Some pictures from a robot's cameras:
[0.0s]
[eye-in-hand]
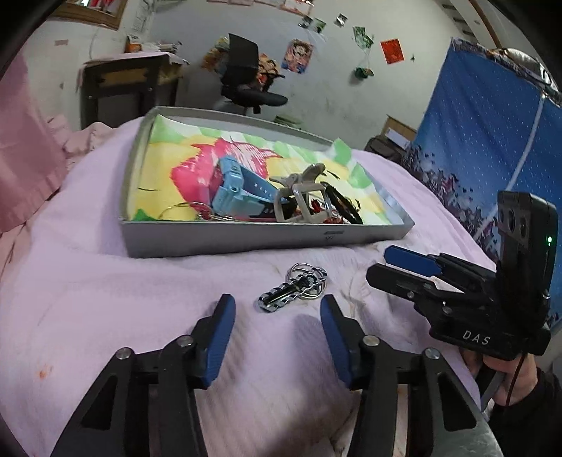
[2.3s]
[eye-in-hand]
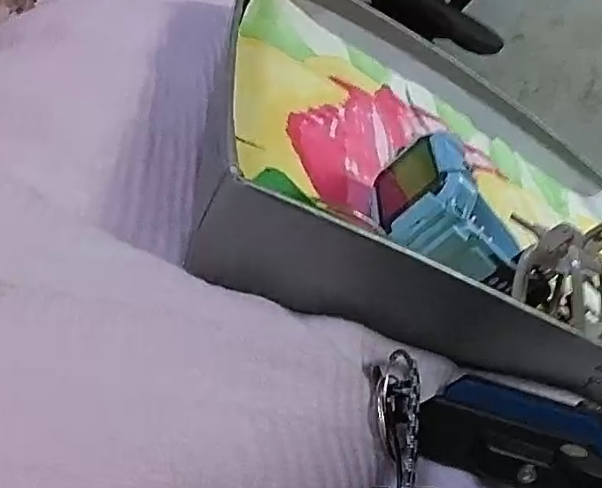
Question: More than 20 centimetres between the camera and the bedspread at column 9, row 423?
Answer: nope

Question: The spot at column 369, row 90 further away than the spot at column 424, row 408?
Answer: yep

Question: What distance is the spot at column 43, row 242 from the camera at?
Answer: roughly 11 centimetres

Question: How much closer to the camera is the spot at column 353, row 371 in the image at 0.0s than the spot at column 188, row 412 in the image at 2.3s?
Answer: 3 centimetres

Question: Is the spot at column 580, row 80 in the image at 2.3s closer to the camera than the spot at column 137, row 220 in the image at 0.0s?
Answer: nope

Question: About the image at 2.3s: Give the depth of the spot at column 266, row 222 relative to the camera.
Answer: roughly 13 centimetres

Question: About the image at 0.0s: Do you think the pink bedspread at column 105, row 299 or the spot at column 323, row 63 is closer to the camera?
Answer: the pink bedspread at column 105, row 299

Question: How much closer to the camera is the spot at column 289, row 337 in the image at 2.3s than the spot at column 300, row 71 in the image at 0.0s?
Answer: 148 centimetres

